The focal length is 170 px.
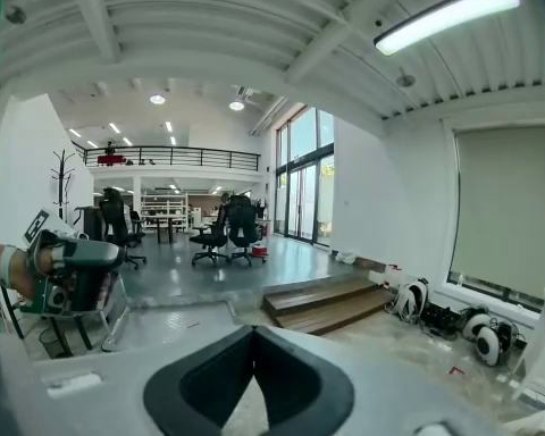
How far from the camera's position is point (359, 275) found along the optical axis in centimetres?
264.1

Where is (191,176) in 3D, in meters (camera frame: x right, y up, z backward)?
(-3.103, 1.669, -6.212)

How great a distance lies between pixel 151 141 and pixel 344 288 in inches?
316.28

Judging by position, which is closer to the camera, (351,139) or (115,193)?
(115,193)

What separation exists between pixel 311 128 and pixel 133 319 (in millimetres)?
5947

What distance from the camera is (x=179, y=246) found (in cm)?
364.2

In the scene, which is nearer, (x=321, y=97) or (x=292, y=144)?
(x=321, y=97)

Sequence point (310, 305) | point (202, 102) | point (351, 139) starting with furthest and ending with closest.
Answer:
point (202, 102), point (351, 139), point (310, 305)

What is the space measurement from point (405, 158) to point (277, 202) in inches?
193.78

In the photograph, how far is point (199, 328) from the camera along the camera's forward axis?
1.163 meters

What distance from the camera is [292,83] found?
1.803 metres

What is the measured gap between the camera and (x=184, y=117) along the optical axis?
5791 mm

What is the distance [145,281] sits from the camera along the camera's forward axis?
66.27 inches

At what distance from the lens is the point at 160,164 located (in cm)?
563.7

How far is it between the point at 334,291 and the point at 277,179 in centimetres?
550.2

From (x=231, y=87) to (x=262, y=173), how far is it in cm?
354.7

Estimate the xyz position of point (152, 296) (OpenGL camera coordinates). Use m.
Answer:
(-1.193, -0.768, -1.360)

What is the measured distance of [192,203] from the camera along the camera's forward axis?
6.820 metres

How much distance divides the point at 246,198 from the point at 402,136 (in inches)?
106.73

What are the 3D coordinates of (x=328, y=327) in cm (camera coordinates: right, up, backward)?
(59.1, -108.6, -149.7)

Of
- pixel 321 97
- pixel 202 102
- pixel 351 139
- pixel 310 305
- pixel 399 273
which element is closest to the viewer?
pixel 310 305

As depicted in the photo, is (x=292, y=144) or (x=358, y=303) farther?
(x=292, y=144)

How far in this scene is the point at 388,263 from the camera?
2.573 m
